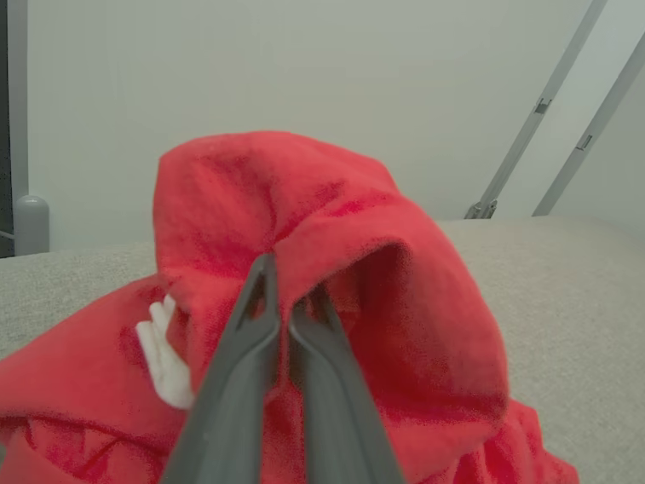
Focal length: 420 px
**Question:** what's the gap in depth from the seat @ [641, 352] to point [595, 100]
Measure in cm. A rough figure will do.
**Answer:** 66

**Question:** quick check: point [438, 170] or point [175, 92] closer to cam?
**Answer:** point [175, 92]

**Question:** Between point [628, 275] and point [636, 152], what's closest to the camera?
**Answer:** point [628, 275]

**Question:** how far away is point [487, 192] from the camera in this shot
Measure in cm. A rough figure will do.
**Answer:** 121

